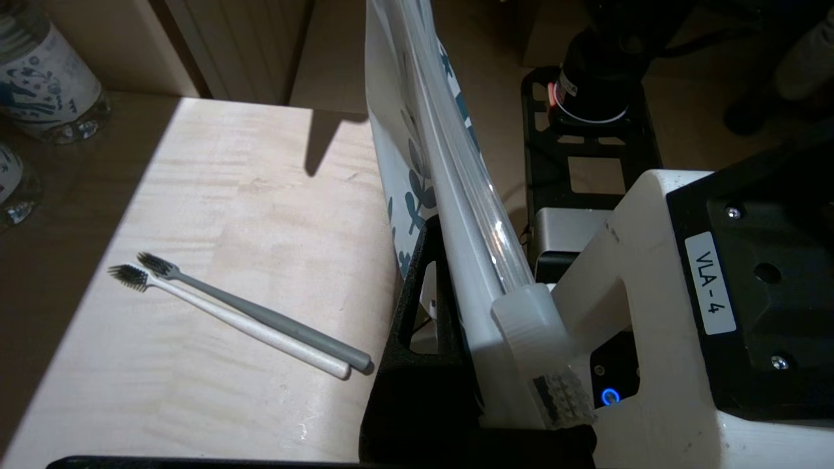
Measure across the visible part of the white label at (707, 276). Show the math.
Real span ≈ 4.0 cm
Opposite edges: (697, 235), (721, 333)
Span in pixels = √((721 − 697)² + (333 − 235)²) = 101 px
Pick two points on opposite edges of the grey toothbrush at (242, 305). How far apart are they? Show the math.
Real span ≈ 18.1 cm
Opposite edges: (137, 256), (370, 365)
Span in pixels = √((370 − 137)² + (365 − 256)²) = 257 px
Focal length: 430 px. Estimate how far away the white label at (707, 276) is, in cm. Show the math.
Distance from the camera = focal length × real span / span in pixels = 430 × 4.0 / 101 = 17.0 cm
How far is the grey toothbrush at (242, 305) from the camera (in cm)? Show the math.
Distance from the camera = focal length × real span / span in pixels = 430 × 18.1 / 257 = 30.3 cm
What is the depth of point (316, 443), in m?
0.258
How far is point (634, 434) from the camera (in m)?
0.210
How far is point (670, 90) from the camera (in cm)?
149.7
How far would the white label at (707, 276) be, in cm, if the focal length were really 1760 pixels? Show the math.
Distance from the camera = focal length × real span / span in pixels = 1760 × 4.0 / 101 = 69.7 cm
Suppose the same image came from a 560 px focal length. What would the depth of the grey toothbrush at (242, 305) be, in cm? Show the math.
Distance from the camera = focal length × real span / span in pixels = 560 × 18.1 / 257 = 39.4 cm
